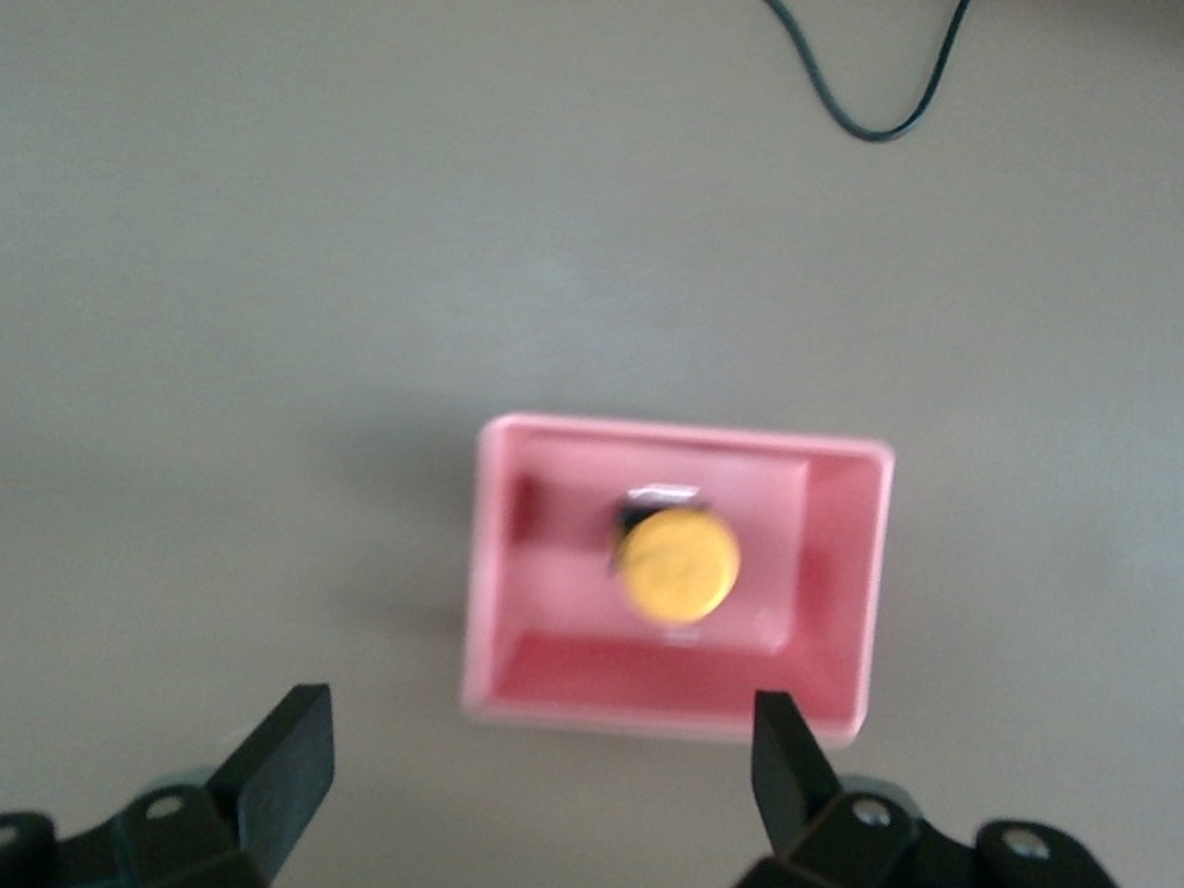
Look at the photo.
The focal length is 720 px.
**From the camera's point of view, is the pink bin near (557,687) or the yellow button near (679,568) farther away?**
My answer is the pink bin.

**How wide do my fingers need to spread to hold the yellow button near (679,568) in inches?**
1.6 inches

